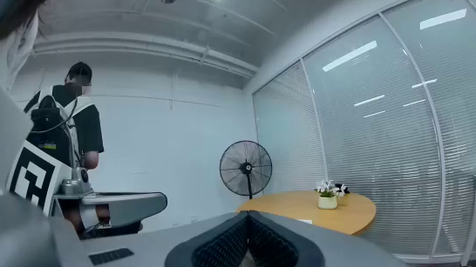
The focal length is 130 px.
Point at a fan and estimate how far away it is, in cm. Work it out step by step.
Pixel: (247, 167)
Opposite edges: (227, 149), (264, 186)
Size in pixels = √((264 − 227)² + (186 − 149)²) = 52 px
True size ≈ 77.8 cm
Depth = focal length × true size / size in pixels = 130 × 77.8 / 52 = 194.5 cm
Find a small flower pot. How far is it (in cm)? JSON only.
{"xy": [326, 202], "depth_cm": 72.3}
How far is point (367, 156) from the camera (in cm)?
95.1
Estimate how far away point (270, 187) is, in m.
1.962
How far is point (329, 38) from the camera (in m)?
1.154
